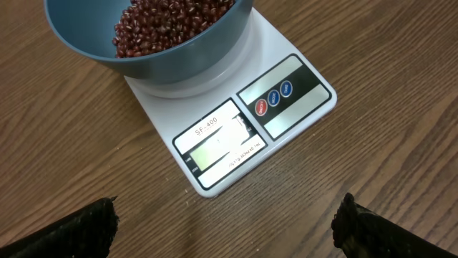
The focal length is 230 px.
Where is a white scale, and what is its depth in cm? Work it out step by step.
Location: (227, 115)
Endpoints: (163, 141), (298, 50)
Size in pixels = sqrt((298 - 163)^2 + (141 - 50)^2) = 163 px
True size: about 15.1 cm
Distance = focal length * true size / size in pixels = 230 * 15.1 / 163 = 21.3 cm
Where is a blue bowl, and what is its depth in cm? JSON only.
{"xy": [83, 20], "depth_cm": 19.8}
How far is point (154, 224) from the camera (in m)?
0.210
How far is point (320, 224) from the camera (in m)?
0.191
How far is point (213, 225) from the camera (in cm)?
20.2
